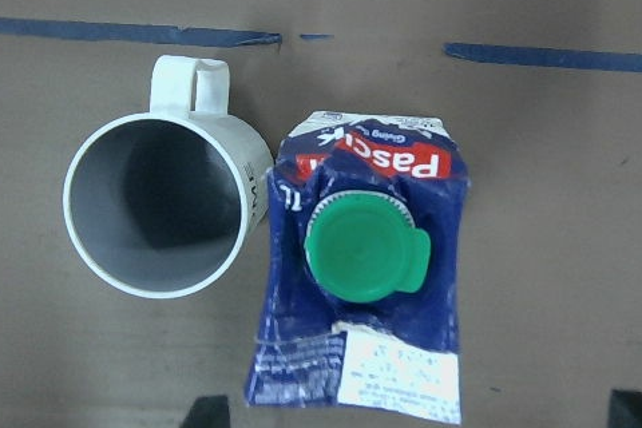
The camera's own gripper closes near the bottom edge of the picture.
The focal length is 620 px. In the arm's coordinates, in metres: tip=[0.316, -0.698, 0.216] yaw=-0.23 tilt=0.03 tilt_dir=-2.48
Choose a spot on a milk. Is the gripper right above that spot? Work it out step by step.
Milk: pixel (367, 304)
Where the gripper would land: (412, 377)
Gap right in the picture ≈ -0.014 m
Gap up in the picture ≈ 0.019 m
Picture right, in the arm's axes = (cos(yaw), sin(yaw)) = (cos(-0.23), sin(-0.23)) = (0.974, -0.228)
Picture up, in the arm's axes = (-sin(yaw), cos(yaw)) = (0.228, 0.974)
Move = gap right × picture right + gap up × picture up = -0.014 × (0.974, -0.228) + 0.019 × (0.228, 0.974) = (-0.009, 0.022) m
Goal = tip + move = (0.316, -0.698) + (-0.009, 0.022) = (0.307, -0.676) m
Distance to move = √((-0.009)² + 0.022²) = 0.024 m
Lined up (within 0.02 m)? 0.024 ≥ 0.02, so no
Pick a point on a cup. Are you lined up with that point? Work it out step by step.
Cup: pixel (166, 209)
Where the gripper would land: (412, 377)
Gap right in the picture ≈ -0.133 m
Gap up in the picture ≈ 0.021 m
Picture right, in the arm's axes = (cos(yaw), sin(yaw)) = (cos(-0.23), sin(-0.23)) = (0.974, -0.228)
Picture up, in the arm's axes = (-sin(yaw), cos(yaw)) = (0.228, 0.974)
Move = gap right × picture right + gap up × picture up = -0.133 × (0.974, -0.228) + 0.021 × (0.228, 0.974) = (-0.125, 0.051) m
Goal = tip + move = (0.316, -0.698) + (-0.125, 0.051) = (0.191, -0.647) m
Distance to move = √((-0.125)² + 0.051²) = 0.135 m
Lined up (within 0.02 m)? 0.135 ≥ 0.02, so no
